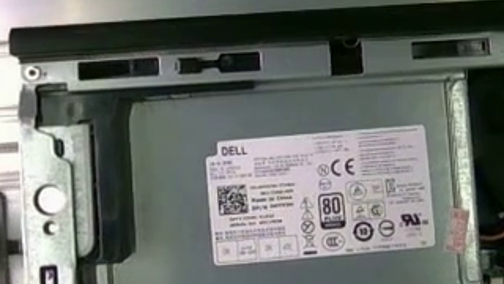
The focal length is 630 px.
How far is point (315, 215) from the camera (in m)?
0.216
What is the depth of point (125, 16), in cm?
37.9
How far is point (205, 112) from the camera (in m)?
0.216
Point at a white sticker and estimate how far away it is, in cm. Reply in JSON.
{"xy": [325, 194], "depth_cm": 21.6}
